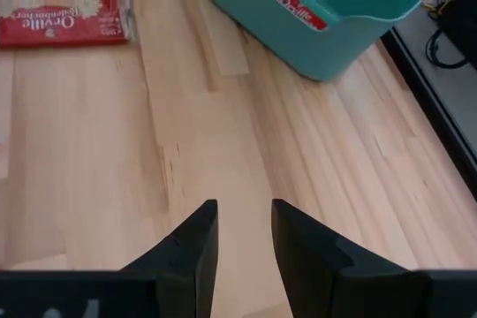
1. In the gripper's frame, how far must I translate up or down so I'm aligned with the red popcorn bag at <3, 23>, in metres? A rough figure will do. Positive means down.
-0.09
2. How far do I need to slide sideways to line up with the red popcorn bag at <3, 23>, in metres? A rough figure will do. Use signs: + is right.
-0.25
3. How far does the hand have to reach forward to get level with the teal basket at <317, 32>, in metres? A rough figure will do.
0.26
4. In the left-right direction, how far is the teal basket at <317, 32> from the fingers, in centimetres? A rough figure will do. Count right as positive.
10
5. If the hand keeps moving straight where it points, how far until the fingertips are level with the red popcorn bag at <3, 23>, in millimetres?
247
